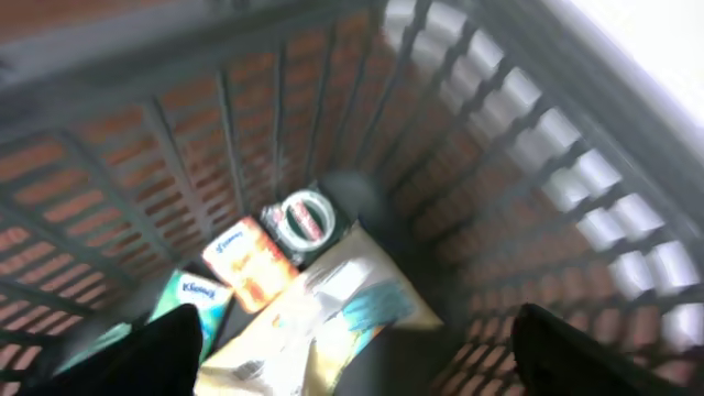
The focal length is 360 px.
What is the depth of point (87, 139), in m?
0.155
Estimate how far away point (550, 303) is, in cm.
30.1
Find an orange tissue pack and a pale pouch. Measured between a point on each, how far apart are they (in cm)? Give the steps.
Orange tissue pack: pixel (251, 262), depth: about 33.1 cm
Pale pouch: pixel (342, 303), depth: about 34.4 cm
Difference across the image: about 9.4 cm
Depth difference = 34.4 - 33.1 = 1.3 cm
Total distance = sqrt(difference across the image^2 + depth difference^2) = sqrt(9.4^2 + 1.3^2) = 9.5 cm
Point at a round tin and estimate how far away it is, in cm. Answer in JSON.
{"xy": [305, 216], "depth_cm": 37.0}
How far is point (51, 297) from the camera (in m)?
0.233
